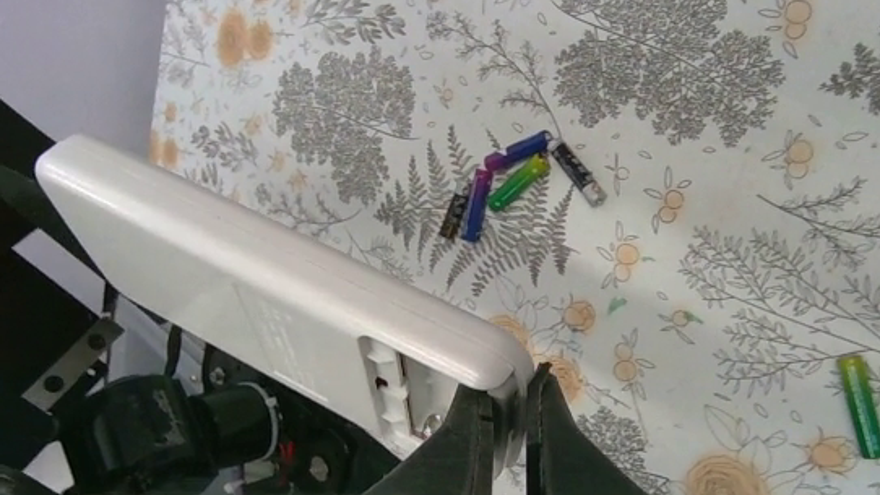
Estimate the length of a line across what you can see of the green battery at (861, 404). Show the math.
Real size ≈ 4.3 cm
Opposite edges: (850, 355), (874, 458)
Size in pixels = √((874 − 850)² + (458 − 355)²) = 106 px
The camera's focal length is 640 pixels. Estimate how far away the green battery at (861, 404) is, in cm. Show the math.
Distance = focal length × real size ÷ size in pixels = 640 × 4.3 ÷ 106 = 26.0 cm
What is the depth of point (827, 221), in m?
0.273
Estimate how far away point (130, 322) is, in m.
0.672
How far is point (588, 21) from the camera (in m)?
0.332
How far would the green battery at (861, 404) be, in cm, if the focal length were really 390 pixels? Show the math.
Distance = focal length × real size ÷ size in pixels = 390 × 4.3 ÷ 106 = 15.8 cm
